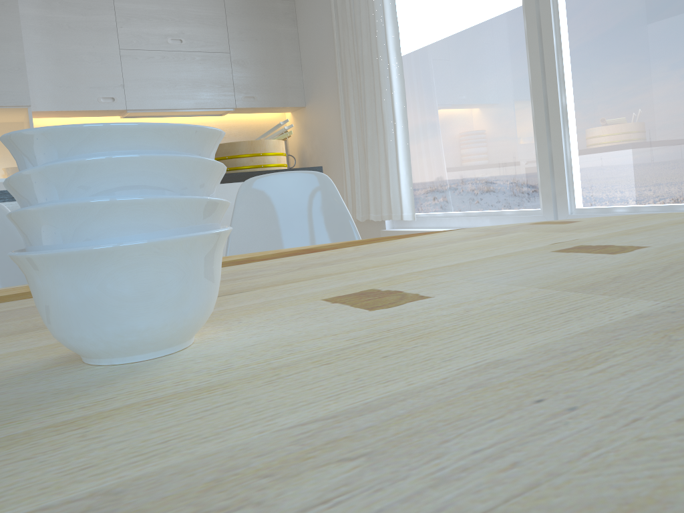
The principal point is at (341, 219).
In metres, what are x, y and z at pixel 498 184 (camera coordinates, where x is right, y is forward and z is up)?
(0.85, 3.22, 0.19)

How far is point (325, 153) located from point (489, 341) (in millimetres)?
4302

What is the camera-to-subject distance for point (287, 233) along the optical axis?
1.63m

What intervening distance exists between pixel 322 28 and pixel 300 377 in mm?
4383

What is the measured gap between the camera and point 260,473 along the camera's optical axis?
0.22 metres

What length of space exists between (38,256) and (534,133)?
9.43 feet

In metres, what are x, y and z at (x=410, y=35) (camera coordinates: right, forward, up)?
(0.43, 3.72, 1.16)

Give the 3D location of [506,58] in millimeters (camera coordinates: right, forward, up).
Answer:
(857, 3076, 836)

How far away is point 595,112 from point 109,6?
10.5 ft

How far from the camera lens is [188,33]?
14.2ft

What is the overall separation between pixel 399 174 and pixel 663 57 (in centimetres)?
163

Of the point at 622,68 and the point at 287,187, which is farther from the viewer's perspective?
the point at 622,68

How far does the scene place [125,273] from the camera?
367mm

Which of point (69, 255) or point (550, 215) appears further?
point (550, 215)

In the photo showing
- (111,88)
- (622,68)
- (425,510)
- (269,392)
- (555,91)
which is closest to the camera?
(425,510)

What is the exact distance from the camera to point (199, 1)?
4365mm

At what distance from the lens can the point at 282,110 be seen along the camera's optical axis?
4.87 metres

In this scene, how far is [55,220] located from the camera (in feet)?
1.19

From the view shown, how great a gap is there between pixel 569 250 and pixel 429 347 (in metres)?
0.43

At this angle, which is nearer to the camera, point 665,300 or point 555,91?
point 665,300

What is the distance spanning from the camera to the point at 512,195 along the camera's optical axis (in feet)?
10.3

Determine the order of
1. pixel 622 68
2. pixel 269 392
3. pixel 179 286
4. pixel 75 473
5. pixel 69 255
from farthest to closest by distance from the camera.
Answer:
pixel 622 68
pixel 179 286
pixel 69 255
pixel 269 392
pixel 75 473

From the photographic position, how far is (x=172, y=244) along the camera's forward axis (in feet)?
1.23
